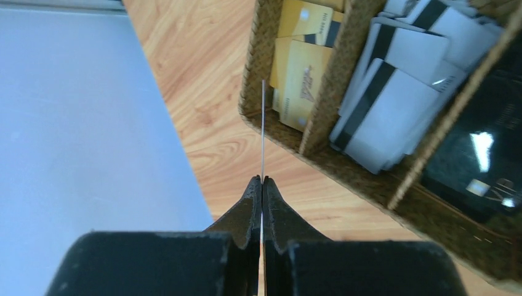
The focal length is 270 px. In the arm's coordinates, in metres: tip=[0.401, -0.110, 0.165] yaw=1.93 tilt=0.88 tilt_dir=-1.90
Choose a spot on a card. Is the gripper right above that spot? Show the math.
Card: at (262, 123)
Going straight down, the gripper lands at: (360, 134)
Offset right in the image ~ -0.088 m
Offset up in the image ~ -0.002 m
Image right, in the arm's axes = (cos(yaw), sin(yaw)) = (cos(1.93), sin(1.93)) = (-0.352, 0.936)
Image up, in the arm's axes = (-sin(yaw), cos(yaw)) = (-0.936, -0.352)
Move = offset right * image right + offset up * image up = -0.088 * (-0.352, 0.936) + (-0.002) * (-0.936, -0.352) = (0.033, -0.082) m
New position = tip + move = (0.401, -0.110) + (0.033, -0.082) = (0.434, -0.192) m
Length of the move = sqrt(0.033**2 + (-0.082)**2) = 0.088 m
Lined up (within 0.02 m)? 0.088 >= 0.02, so no
